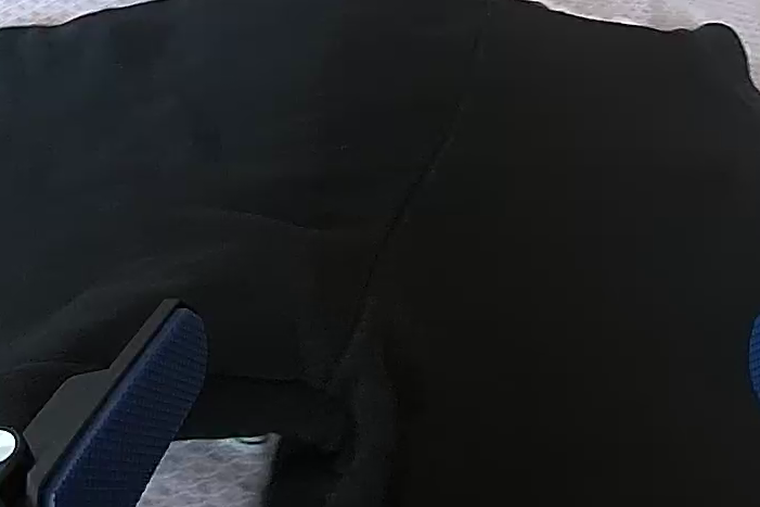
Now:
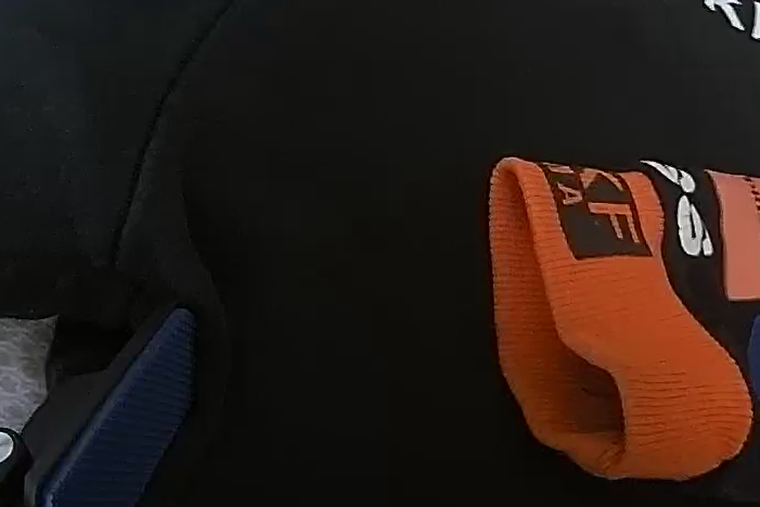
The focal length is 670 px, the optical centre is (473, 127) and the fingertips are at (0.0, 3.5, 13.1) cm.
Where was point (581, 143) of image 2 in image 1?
[695, 285]
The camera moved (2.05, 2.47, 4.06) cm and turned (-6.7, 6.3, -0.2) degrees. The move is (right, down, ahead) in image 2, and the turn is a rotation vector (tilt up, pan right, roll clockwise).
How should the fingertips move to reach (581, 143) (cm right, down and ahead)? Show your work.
In image 1: (695, 285)
Lens distortion: too large to triangulate
Estimated depth ≈ 18.4 cm
Right of the camera = (x - centre x) × depth / focal length = (581 - 473) × 18.4 / 670 = 3.0 cm
Down from the camera = (y - centre y) × depth / focal length = (143 - 127) × 18.4 / 670 = 0.4 cm
Offset = (right, down, depth) - fingertips = (3.0, 0.4, 18.4) - (0.0, 3.5, 13.1) = (3.0, -3.1, 5.3) cm
Between the fingers? no
